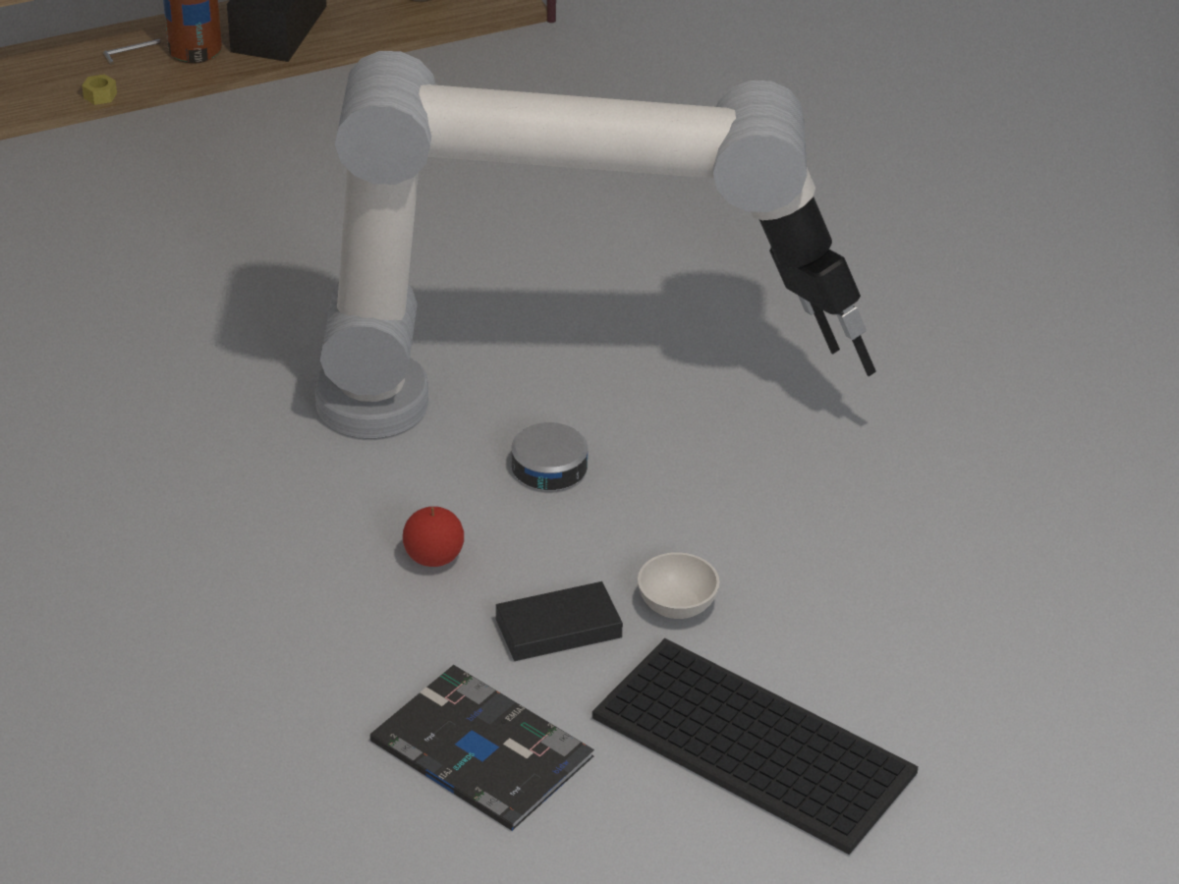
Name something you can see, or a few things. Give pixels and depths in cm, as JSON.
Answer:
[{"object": "keyboard", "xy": [757, 745], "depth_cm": 255.4}, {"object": "box", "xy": [558, 621], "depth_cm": 266.8}]

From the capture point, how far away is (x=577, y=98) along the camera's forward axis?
8.911 ft

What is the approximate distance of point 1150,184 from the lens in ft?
10.95

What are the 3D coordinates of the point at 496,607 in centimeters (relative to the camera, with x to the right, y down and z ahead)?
(-9.6, 17.2, 268.5)

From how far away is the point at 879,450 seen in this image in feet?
9.59

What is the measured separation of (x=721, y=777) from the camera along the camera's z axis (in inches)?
99.23

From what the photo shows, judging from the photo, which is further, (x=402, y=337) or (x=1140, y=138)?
(x=1140, y=138)

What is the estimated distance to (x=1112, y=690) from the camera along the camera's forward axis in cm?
264.1

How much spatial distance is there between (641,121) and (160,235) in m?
0.78

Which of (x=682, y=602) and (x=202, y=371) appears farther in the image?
(x=202, y=371)

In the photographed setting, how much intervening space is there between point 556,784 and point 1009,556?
597 mm

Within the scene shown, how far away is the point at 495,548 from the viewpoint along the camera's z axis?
278.4cm

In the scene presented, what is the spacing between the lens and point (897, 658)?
266.9 cm

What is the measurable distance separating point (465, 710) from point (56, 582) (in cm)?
47.7

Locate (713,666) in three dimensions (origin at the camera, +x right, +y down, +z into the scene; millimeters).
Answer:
(127, 229, 2635)

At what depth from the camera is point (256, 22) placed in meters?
3.46

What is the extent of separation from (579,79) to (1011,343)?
76.6 cm

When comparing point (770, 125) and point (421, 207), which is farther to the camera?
point (421, 207)
